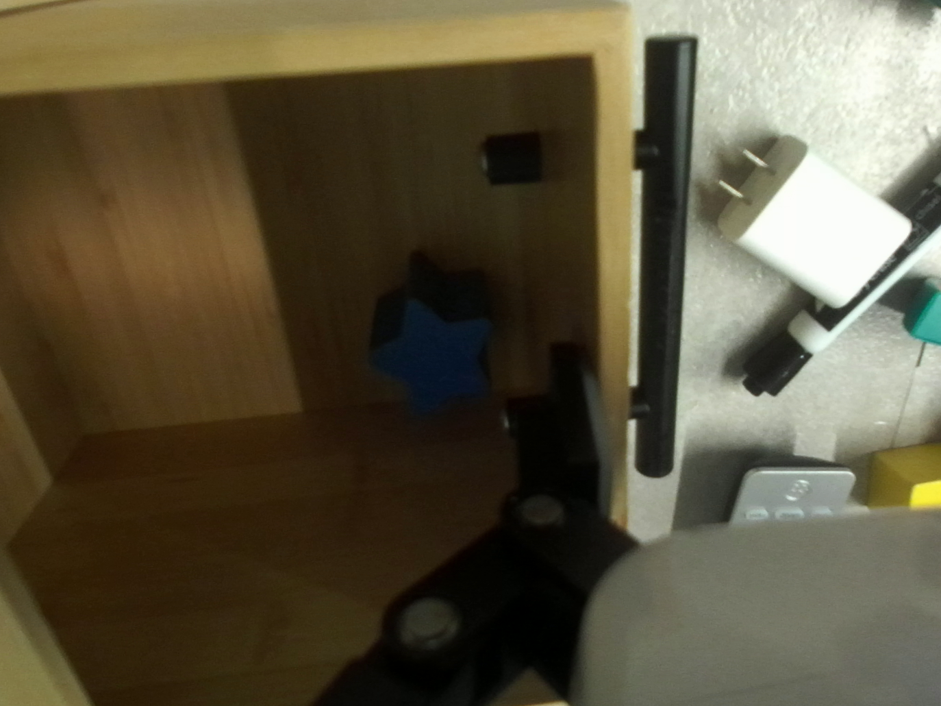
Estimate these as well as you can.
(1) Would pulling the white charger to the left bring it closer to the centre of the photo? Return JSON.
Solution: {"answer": "yes"}
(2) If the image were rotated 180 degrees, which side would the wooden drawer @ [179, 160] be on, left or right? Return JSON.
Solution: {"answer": "right"}
